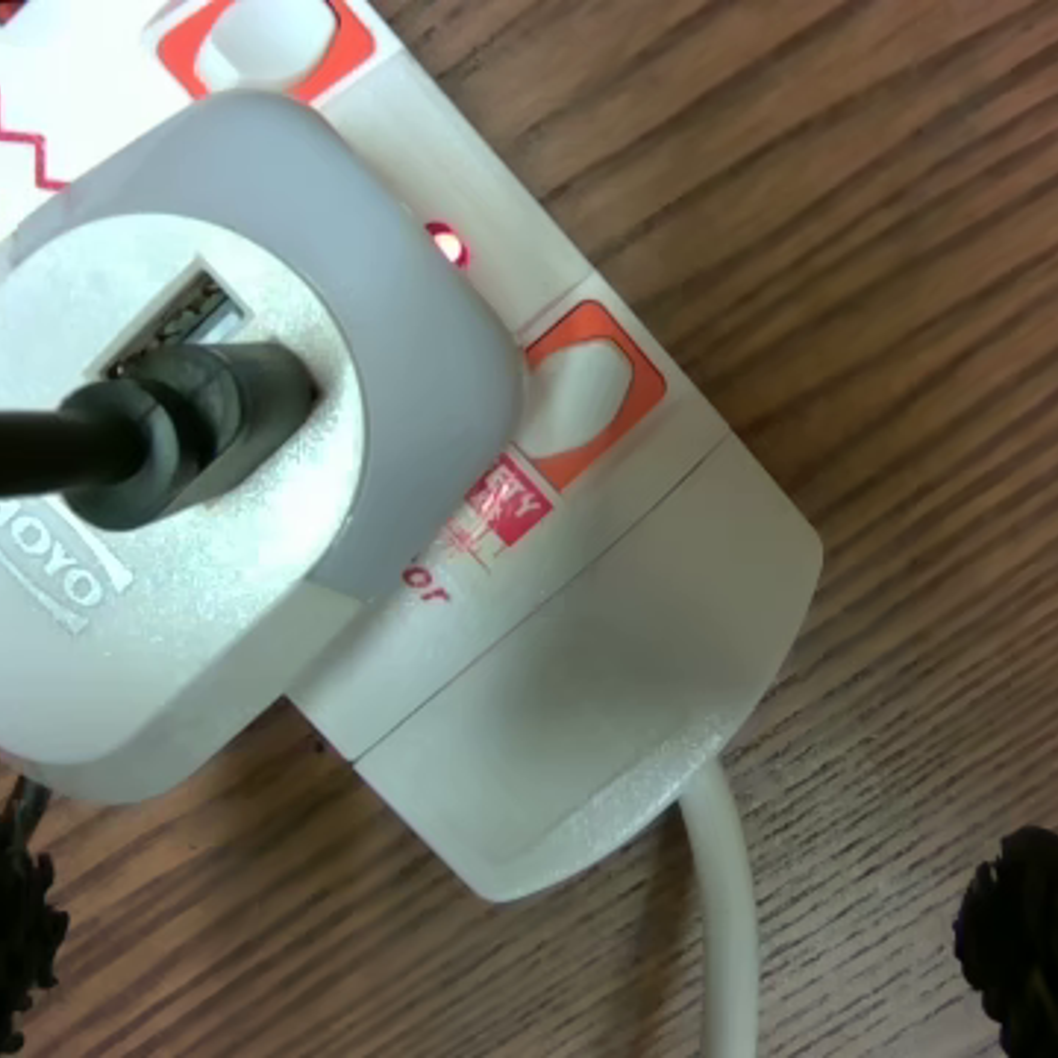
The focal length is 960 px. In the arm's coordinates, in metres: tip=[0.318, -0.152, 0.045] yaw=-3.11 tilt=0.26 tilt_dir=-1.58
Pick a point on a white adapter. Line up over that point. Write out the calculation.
White adapter: pixel (160, 559)
Spot straight below the gripper: (529, 762)
Gap right in the image ≈ -0.033 m
Gap up in the image ≈ 0.032 m
Image right, in the arm's axes = (cos(yaw), sin(yaw)) = (cos(-3.11), sin(-3.11)) = (-1.000, -0.032)
Image up, in the arm's axes = (-sin(yaw), cos(yaw)) = (0.032, -1.000)
Move = gap right × image right + gap up × image up = -0.033 × (-1.000, -0.032) + 0.032 × (0.032, -1.000) = (0.034, -0.031) m
Goal = tip + move = (0.318, -0.152) + (0.034, -0.031) = (0.352, -0.183) m
Distance to move = √(0.034² + (-0.031)²) = 0.046 m
Lined up to begin with (within 0.02 m)? 0.046 ≥ 0.02, so no
